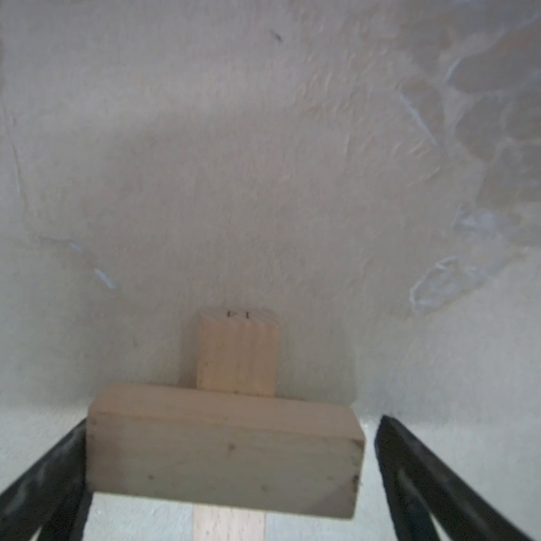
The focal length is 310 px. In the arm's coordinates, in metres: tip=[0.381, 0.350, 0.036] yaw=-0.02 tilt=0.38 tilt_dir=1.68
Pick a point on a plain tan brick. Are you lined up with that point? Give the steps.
Plain tan brick: pixel (224, 450)
Where the gripper would land: (237, 440)
Offset right in the image ≈ -0.002 m
Offset up in the image ≈ 0.007 m (measured parallel to the ground, though from here the point appears below the landing spot)
Image right, in the arm's axes = (cos(yaw), sin(yaw)) = (cos(-0.02), sin(-0.02)) = (1.000, -0.020)
Image up, in the arm's axes = (-sin(yaw), cos(yaw)) = (0.020, 1.000)
Move = offset right × image right + offset up × image up = -0.002 × (1.000, -0.020) + 0.007 × (0.020, 1.000) = (-0.002, 0.007) m
Target = tip + move = (0.381, 0.350) + (-0.002, 0.007) = (0.379, 0.357) m
Length of the move = √((-0.002)² + 0.007²) = 0.007 m
Lined up (within 0.02 m)? 0.007 < 0.02, so yes
